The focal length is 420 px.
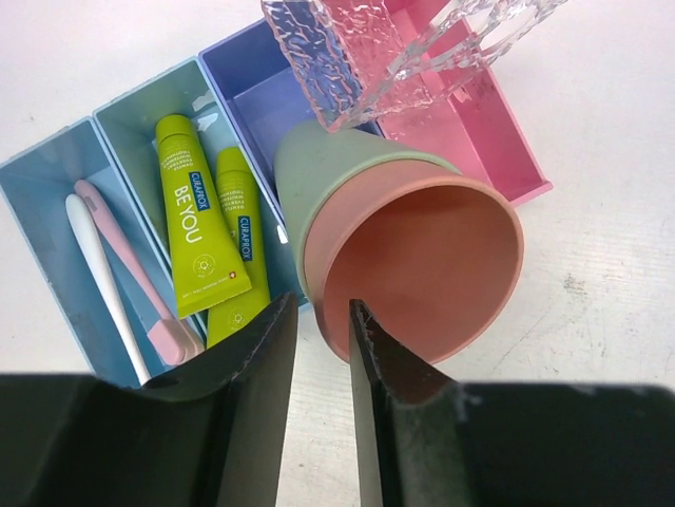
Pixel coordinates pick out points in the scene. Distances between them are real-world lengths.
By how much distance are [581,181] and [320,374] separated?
247 mm

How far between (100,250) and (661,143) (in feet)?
1.359

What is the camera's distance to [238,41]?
247 mm

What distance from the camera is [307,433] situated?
0.321 meters

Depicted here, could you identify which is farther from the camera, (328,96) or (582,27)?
(582,27)

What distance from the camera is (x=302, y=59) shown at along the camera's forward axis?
210 mm

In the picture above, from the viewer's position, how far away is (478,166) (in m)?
0.309

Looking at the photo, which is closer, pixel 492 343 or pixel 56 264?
pixel 56 264

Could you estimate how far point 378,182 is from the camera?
0.138 m

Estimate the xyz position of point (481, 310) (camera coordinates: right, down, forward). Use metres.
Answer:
(0.060, 0.021, 0.169)

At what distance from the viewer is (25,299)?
327 mm

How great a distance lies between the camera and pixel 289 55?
8.21 inches

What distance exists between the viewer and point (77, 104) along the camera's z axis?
32.2 centimetres

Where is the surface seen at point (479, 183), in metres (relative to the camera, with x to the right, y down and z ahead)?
(0.047, -0.024, 0.135)

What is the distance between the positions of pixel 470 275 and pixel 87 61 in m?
0.332

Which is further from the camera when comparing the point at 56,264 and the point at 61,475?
the point at 56,264

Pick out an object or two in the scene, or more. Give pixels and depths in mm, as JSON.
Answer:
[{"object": "salmon cup", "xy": [422, 263], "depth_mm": 189}, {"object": "toothpaste tubes", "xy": [198, 217], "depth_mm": 248}]

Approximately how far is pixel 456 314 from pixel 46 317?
1.047ft
